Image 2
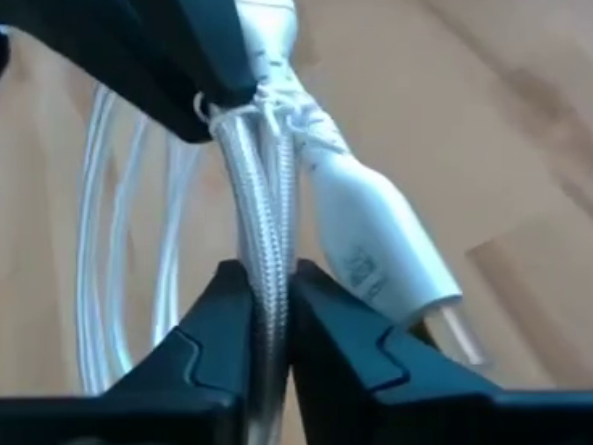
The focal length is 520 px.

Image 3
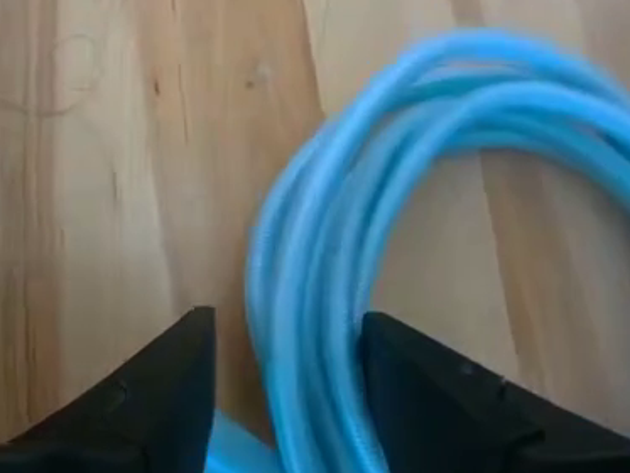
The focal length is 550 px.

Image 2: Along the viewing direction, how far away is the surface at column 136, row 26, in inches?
4.2
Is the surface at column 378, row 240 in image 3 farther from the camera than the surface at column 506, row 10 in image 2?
No.
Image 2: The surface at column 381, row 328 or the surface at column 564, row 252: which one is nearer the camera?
surface at column 381, row 328
